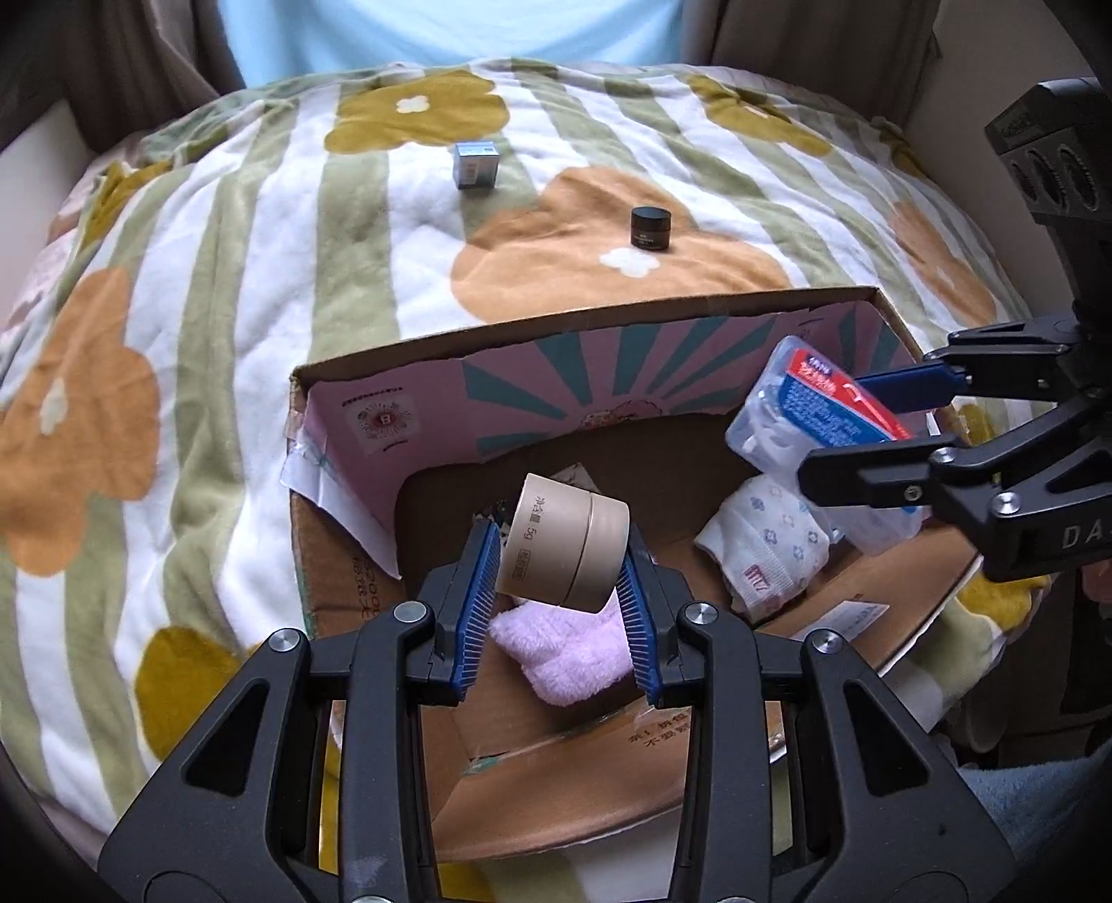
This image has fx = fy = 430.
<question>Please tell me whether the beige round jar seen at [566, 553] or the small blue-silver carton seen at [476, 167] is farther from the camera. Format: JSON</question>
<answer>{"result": "small blue-silver carton"}</answer>
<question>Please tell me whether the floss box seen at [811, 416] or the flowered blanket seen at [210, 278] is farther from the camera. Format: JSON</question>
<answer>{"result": "flowered blanket"}</answer>
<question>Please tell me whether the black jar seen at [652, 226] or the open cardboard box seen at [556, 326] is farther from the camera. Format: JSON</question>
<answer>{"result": "black jar"}</answer>
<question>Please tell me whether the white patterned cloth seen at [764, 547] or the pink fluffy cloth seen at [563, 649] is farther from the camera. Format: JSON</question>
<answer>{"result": "white patterned cloth"}</answer>
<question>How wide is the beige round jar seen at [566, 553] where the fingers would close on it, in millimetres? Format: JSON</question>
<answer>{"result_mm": 29}</answer>
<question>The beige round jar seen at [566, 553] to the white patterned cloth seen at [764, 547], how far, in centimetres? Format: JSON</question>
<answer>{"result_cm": 14.3}</answer>
